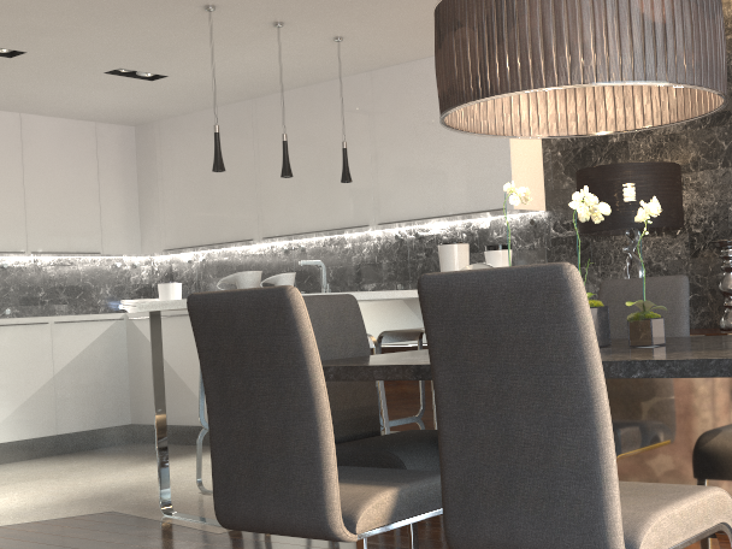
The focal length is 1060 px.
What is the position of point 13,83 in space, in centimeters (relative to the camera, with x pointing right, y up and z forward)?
(-224, 123, 723)

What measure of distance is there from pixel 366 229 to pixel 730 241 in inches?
109

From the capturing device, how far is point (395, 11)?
18.8 ft

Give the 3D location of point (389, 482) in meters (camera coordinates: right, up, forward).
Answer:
(0.06, -0.49, 2.53)

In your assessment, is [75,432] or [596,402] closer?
[596,402]

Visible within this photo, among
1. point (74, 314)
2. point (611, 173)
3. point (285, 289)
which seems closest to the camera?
point (285, 289)

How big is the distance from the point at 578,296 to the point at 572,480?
1.11 feet

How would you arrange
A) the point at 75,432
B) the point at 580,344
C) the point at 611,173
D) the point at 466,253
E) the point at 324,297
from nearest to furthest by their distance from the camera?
the point at 580,344, the point at 324,297, the point at 611,173, the point at 466,253, the point at 75,432

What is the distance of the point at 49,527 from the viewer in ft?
16.6

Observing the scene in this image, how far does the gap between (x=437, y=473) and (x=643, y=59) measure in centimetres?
113

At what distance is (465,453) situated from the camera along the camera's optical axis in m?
2.04

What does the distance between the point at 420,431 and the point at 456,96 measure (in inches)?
49.3

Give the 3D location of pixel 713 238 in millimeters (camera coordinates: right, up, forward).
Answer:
(1973, 204, 5840)

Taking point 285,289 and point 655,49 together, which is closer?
point 285,289

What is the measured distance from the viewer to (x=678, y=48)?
100 inches

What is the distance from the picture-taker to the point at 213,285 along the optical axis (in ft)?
28.8

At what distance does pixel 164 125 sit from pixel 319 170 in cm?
176

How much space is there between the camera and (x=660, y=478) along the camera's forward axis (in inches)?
105

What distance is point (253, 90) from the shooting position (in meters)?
7.67

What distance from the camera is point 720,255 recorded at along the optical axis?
215 inches

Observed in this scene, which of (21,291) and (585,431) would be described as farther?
(21,291)

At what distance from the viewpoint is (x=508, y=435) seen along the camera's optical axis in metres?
1.97

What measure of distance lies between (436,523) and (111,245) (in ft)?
16.4
